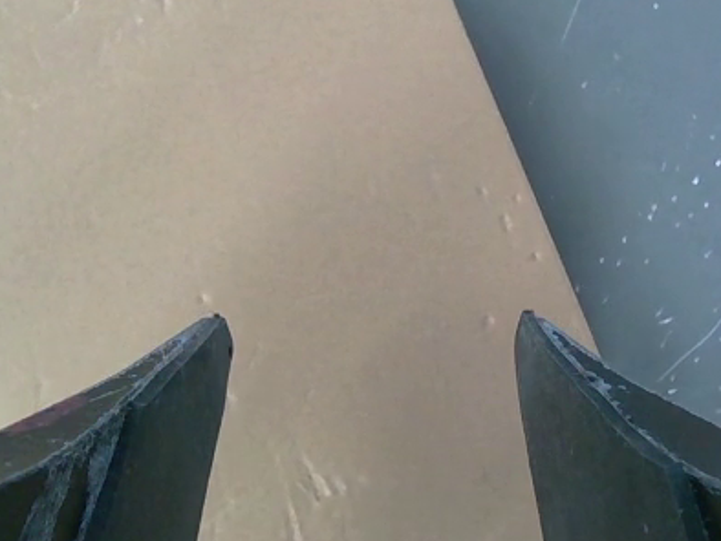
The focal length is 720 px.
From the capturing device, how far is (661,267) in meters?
0.290

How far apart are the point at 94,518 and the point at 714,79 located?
30.2 cm

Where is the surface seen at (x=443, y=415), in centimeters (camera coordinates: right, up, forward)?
(2.6, -4.5, 22.4)

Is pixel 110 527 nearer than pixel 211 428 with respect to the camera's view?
Yes

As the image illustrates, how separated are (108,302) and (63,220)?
2.9 centimetres

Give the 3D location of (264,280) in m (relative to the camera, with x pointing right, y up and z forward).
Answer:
(-0.030, -0.003, 0.226)

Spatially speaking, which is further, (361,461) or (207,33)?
(207,33)

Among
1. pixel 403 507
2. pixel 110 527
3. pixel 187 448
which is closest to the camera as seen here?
pixel 110 527

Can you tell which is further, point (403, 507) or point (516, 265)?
point (516, 265)

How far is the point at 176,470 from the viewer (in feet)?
0.373

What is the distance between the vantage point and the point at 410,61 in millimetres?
258

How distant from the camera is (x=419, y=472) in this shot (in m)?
0.217

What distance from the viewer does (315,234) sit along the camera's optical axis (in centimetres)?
23.4

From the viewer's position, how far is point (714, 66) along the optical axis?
298 mm

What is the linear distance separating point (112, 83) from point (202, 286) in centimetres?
7.4

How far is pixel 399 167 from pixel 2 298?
0.425 feet

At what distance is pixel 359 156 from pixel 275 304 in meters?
0.060

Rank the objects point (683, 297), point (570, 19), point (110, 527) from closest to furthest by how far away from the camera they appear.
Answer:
point (110, 527), point (683, 297), point (570, 19)

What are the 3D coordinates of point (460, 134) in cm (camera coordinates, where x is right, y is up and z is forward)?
(3.6, 4.9, 25.6)

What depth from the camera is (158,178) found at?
0.228m

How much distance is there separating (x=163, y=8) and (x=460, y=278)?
5.42 inches

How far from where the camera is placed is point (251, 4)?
253 mm

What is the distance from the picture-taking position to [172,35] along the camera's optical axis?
243mm
